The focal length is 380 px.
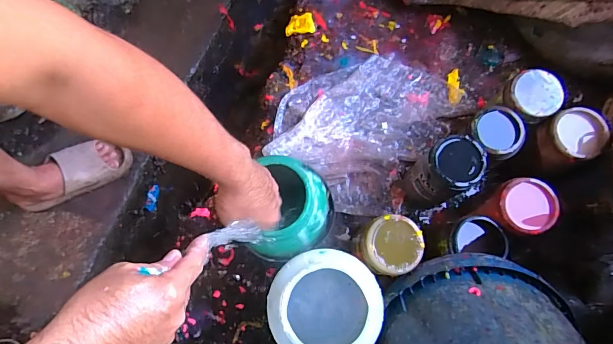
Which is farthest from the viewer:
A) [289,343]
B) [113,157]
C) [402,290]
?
[113,157]

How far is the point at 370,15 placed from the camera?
0.889m

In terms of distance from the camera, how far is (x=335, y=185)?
2.586 ft

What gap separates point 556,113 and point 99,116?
2.280ft

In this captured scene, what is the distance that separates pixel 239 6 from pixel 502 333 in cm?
122.8

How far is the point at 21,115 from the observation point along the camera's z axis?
3.466ft

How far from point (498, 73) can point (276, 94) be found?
49.4cm

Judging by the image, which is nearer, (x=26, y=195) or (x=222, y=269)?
(x=222, y=269)

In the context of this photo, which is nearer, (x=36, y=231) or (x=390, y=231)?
(x=390, y=231)

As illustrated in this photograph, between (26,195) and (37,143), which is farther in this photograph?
(37,143)

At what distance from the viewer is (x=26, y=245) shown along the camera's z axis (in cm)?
100.8

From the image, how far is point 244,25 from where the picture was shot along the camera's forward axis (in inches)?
50.33

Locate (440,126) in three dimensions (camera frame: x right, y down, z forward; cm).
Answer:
(28.8, -9.7, 82.0)

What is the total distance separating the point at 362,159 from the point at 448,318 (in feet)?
1.196

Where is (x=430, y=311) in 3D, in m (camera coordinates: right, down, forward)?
(0.169, 0.191, 0.523)

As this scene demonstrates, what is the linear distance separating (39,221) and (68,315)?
2.936 ft

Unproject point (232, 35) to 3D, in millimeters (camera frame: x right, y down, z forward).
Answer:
(-242, -449, 1259)

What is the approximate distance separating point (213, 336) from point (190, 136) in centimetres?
48.3

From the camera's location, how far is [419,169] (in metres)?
0.694

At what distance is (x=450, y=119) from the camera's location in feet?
2.690

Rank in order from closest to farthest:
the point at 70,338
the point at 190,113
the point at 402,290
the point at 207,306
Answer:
the point at 70,338, the point at 190,113, the point at 402,290, the point at 207,306

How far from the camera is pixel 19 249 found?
3.286ft

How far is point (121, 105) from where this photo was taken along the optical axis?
0.324m
